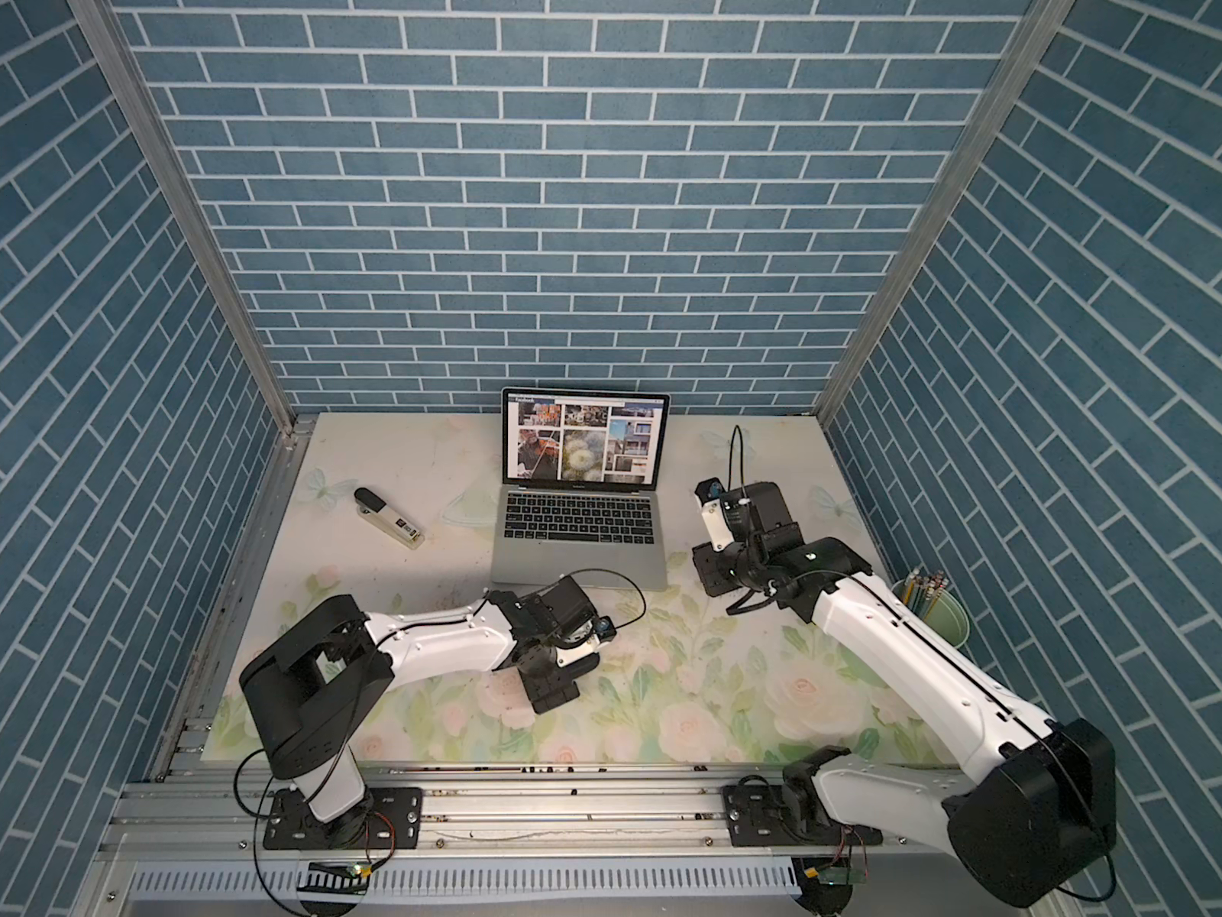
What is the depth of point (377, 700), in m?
0.462
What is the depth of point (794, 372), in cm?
118.5
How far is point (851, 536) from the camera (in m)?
1.063
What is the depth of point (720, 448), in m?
1.190
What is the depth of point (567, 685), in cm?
76.5
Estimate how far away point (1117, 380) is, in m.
0.641
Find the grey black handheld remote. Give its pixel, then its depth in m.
(370, 506), 1.023 m
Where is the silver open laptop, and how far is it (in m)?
(607, 445), 1.047 m
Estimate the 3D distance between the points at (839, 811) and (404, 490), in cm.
83.0
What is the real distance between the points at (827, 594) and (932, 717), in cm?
12.2
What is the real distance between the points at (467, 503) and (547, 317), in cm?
39.0
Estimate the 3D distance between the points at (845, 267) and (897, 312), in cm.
13.4
